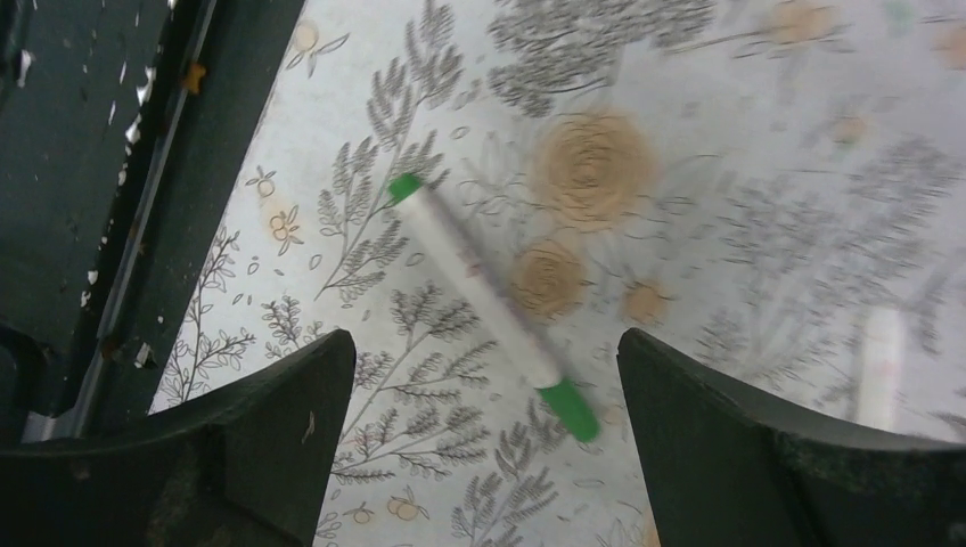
Question: Is the green cap @ (562, 396) within 1 inch of the gripper's line of approach? Reply YES or NO.
Answer: NO.

Question: is the white marker @ (424, 213) more right than the gripper fingers
Reply YES or NO.
Answer: NO.

Question: How far ahead of the fingertips, along the approach axis, is the green cap @ (562, 396) in inches? Digits only.
Answer: 0.3

